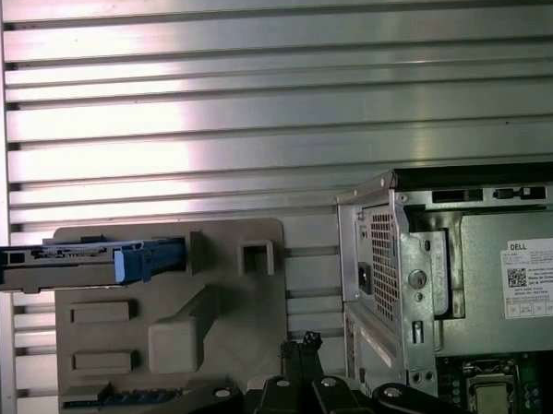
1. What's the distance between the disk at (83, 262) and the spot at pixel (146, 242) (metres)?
0.042 m
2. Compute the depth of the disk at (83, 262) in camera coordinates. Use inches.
7.8 in
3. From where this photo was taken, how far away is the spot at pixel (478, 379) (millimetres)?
327 mm
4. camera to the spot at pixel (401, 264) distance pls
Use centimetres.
18.3 cm
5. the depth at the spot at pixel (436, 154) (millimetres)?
359 mm
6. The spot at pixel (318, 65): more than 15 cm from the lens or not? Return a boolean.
True
